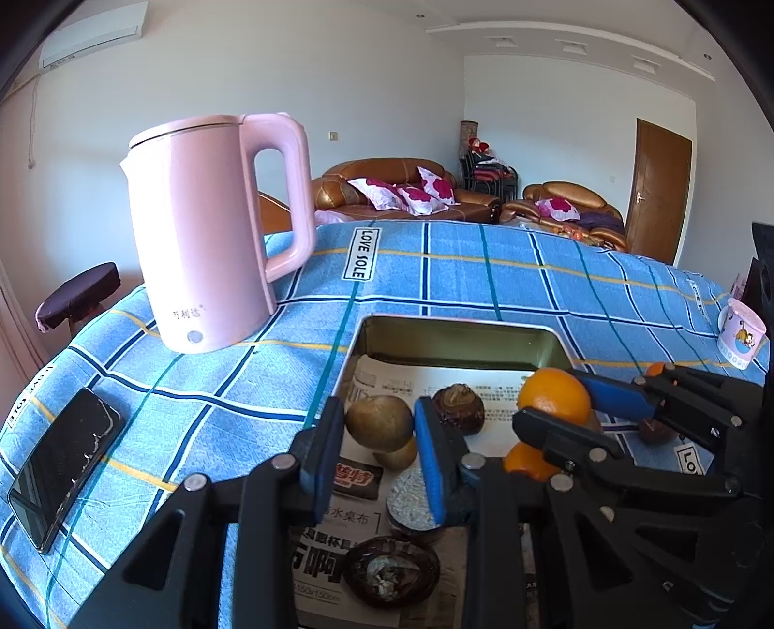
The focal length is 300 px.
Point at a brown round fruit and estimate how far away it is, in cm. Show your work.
Position in the image: (380, 422)
Edges: (379, 395), (379, 452)
Apparent size = 452 - 395 = 57 px
Physical size ≈ 2.3 cm
Distance = focal length * physical size / apparent size = 300 * 2.3 / 57 = 12.1 cm
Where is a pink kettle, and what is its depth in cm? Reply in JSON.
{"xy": [208, 274], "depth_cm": 22.4}
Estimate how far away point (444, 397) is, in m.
0.177
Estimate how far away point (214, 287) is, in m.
0.231
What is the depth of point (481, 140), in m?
3.513
